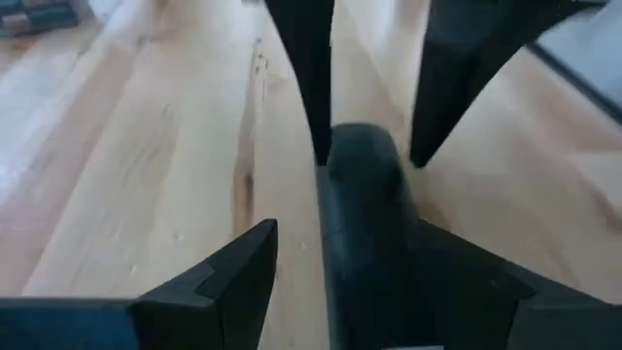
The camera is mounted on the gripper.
### How far away does pixel (385,233) sit from the point where this was shot? No need to be exact.
0.11 meters

### How far away does pixel (28,91) sit from the point where this was shot? No need to be exact.
0.20 meters

### Work out how far pixel (304,299) is from the camera's viewpoint. No need to be exact.
0.12 meters

### Which has the lower depth value, pixel (298,114) or pixel (227,53)?
pixel (298,114)

### What's the length of the vector from pixel (304,299) to pixel (510,141)? No need to be exact.
0.15 meters

### How far does the camera sit from pixel (510,141)? No need to be exact.
0.18 meters

### How far apart are pixel (28,91) and pixel (227,53) in real space, point to point? No need to be exact.
0.13 meters

### Estimate how far pixel (170,274) lies from pixel (385,233) in the physical scene. No need to be exact.
0.09 meters

